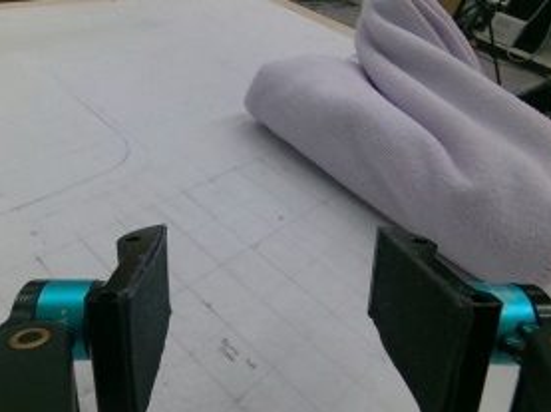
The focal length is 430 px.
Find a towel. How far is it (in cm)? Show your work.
Location: (444, 150)
Endpoints: (380, 211), (483, 76)
Apparent size = √((483 − 380)² + (211 − 76)²) = 170 px
Real size ≈ 8.6 cm
Distance from the camera = focal length × real size / apparent size = 430 × 8.6 / 170 = 21.8 cm
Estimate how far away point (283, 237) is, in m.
0.210
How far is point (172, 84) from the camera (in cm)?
30.6
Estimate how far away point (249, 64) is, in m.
0.359
